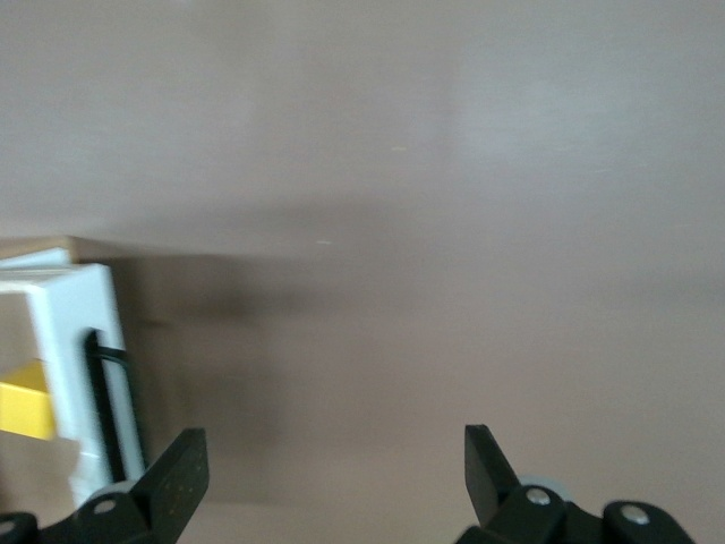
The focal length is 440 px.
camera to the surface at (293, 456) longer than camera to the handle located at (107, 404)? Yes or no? yes
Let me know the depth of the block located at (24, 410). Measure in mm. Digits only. 408
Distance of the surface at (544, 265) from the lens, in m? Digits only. 0.491
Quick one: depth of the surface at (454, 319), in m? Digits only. 0.518
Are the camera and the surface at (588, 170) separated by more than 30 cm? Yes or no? yes
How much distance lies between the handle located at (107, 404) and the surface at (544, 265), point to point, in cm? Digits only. 47.8
